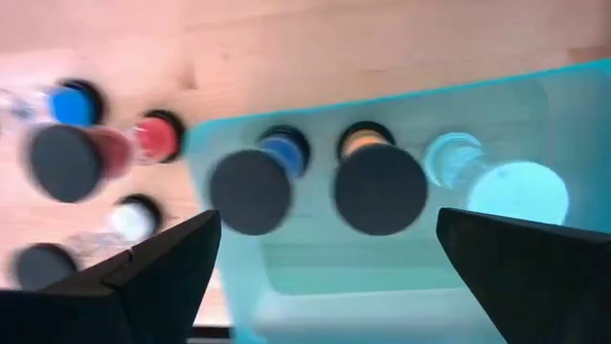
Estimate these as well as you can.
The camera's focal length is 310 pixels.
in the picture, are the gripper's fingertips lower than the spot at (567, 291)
No.
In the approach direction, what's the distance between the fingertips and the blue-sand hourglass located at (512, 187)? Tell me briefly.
About 1.4 in, forward only.
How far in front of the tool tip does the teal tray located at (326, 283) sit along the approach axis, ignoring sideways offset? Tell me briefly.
Looks like 5.3 in.
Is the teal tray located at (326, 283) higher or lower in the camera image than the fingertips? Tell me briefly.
In the camera image, the teal tray located at (326, 283) appears lower than the fingertips.
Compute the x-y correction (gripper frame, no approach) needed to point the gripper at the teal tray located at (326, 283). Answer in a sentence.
Move the gripper 0.4 in right and 5.6 in down.
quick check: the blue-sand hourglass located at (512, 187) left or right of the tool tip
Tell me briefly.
Looks like right.
